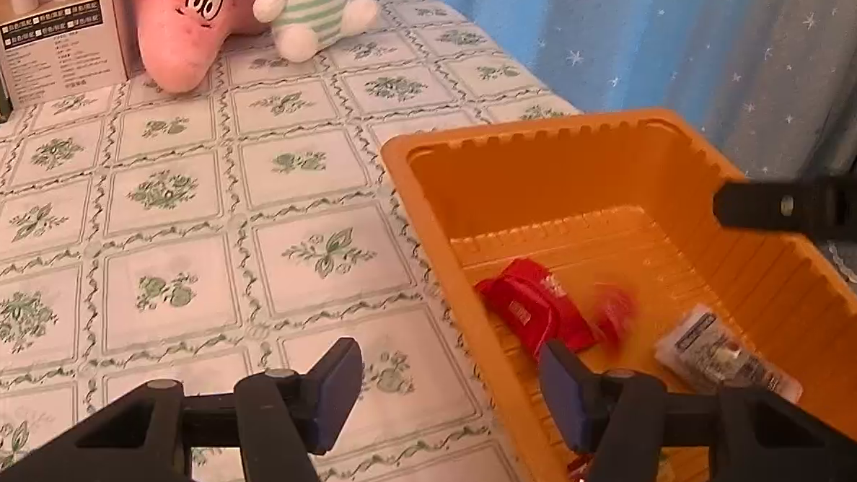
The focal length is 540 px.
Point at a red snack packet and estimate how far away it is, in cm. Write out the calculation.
Location: (529, 298)
Edges: (512, 330), (565, 292)
Span in the image = √((565 - 512)² + (330 - 292)²) = 65 px
True span ≈ 3.4 cm
Depth = focal length × true span / span in the image = 540 × 3.4 / 65 = 28.2 cm
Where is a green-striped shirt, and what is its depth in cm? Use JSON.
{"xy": [316, 1], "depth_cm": 45.8}
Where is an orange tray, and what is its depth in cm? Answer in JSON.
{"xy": [601, 197], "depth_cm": 35.9}
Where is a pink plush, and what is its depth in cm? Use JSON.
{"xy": [192, 1], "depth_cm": 42.7}
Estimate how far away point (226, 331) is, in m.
0.26
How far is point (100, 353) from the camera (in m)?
0.24
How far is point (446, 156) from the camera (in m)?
0.30
